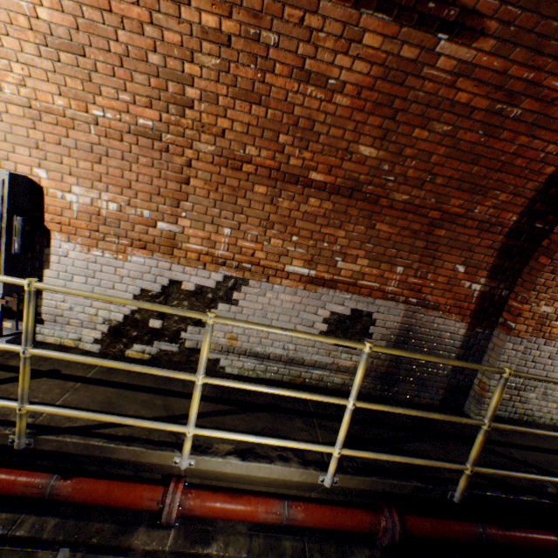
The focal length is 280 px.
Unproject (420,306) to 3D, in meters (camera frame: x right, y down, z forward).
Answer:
(1.87, 0.36, 3.69)

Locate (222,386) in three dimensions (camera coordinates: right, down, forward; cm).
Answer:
(-67, 129, 335)

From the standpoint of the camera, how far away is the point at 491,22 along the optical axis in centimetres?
195

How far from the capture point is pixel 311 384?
12.5ft

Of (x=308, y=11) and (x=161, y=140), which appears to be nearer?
(x=308, y=11)

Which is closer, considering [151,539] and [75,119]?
[151,539]

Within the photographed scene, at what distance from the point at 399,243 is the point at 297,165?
61.7 inches

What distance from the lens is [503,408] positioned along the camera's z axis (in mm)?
4125

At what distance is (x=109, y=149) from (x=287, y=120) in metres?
1.88

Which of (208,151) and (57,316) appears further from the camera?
(57,316)

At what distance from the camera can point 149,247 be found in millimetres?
3285

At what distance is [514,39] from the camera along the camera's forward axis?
6.62 feet

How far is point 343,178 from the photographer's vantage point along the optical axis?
120 inches

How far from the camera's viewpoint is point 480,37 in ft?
6.68

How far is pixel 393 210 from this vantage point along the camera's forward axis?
3.25 meters

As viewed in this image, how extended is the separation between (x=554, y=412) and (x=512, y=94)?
15.0ft

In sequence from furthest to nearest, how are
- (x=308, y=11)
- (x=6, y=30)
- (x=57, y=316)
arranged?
(x=57, y=316) > (x=6, y=30) > (x=308, y=11)

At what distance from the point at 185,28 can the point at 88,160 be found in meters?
1.66

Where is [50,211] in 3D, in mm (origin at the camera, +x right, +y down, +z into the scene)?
(-2560, -756, 3121)

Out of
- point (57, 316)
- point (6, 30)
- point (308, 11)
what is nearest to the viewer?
point (308, 11)

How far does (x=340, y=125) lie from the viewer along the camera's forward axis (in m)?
2.71

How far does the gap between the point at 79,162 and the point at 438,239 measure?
4182mm

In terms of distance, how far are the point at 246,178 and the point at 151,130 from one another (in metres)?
1.04
